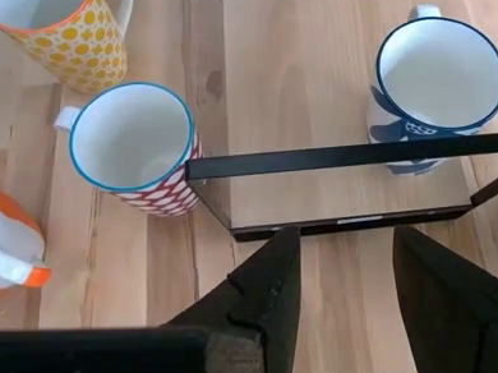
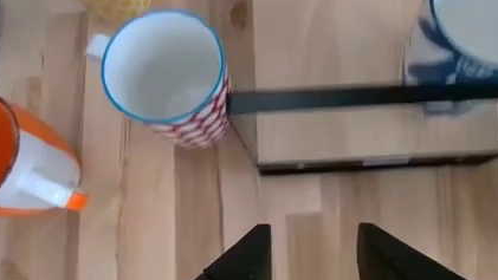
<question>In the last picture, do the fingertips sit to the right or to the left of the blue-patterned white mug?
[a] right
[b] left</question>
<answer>b</answer>
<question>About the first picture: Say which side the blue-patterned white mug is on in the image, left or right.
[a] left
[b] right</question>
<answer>b</answer>
